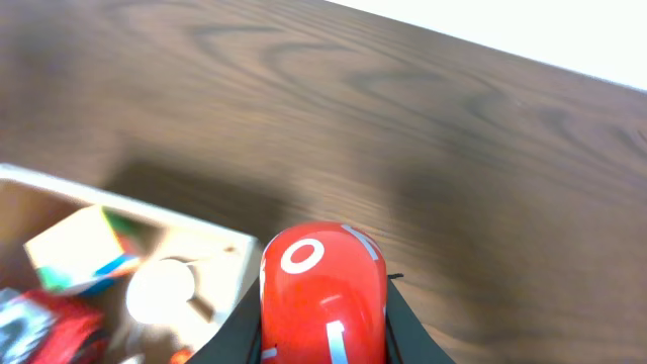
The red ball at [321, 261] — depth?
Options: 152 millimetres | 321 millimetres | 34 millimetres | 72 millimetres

72 millimetres

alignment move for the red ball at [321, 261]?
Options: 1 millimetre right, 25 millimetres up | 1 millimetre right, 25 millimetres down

1 millimetre right, 25 millimetres up

